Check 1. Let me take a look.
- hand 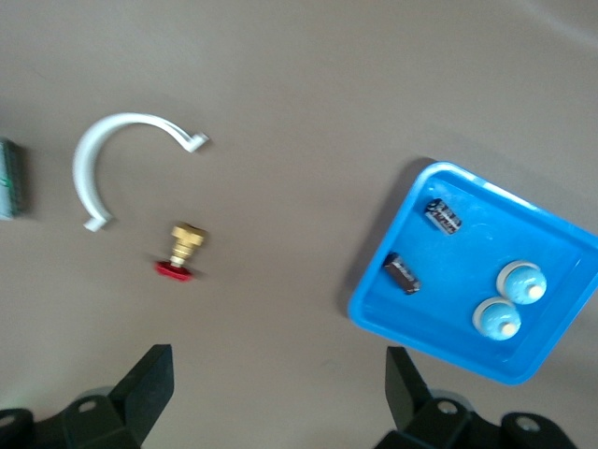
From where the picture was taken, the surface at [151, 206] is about 49.7 cm away.
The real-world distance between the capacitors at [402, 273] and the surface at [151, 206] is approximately 36.2 cm.
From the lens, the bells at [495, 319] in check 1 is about 52.9 cm away.
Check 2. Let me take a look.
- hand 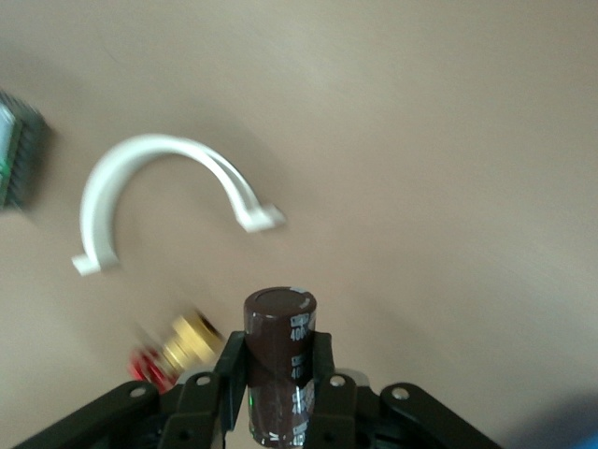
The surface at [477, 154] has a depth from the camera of 26.1 cm.
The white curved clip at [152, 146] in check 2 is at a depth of 30.5 cm.
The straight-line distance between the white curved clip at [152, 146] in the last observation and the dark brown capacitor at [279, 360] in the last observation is 23.3 cm.
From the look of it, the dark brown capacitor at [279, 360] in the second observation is 14.4 cm from the camera.
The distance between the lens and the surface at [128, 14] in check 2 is 30.3 cm.
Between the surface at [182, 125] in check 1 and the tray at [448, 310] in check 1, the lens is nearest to the surface at [182, 125] in check 1.
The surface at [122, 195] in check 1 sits 49.1 cm from the camera.
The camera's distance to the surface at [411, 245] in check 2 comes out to 28.3 cm.
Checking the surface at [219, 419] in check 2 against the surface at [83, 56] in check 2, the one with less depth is the surface at [219, 419] in check 2.
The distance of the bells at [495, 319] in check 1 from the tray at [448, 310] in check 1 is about 6.6 cm.
